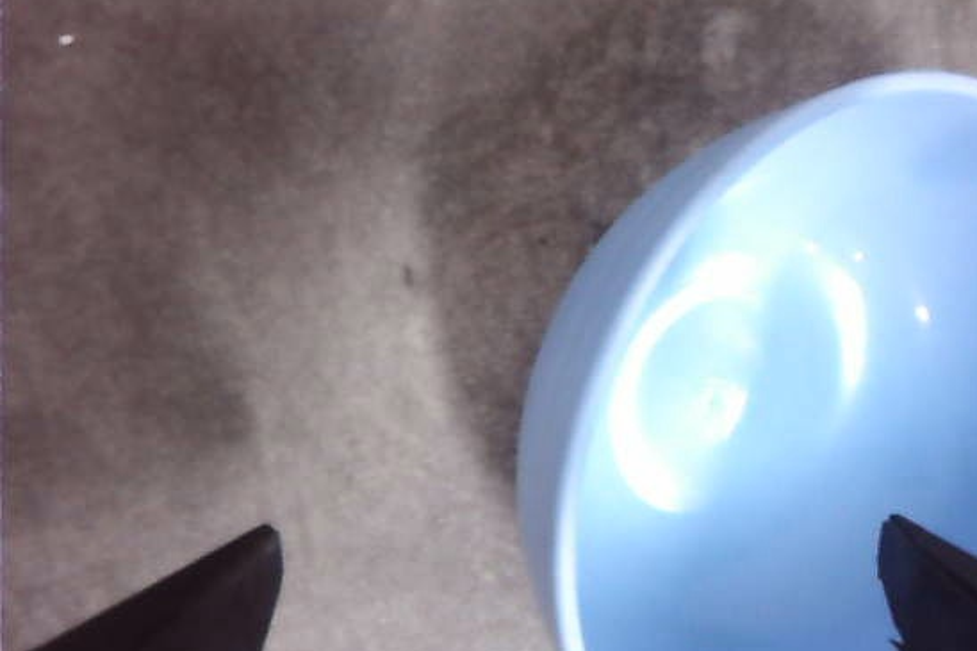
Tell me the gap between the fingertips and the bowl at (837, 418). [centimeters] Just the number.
9.9
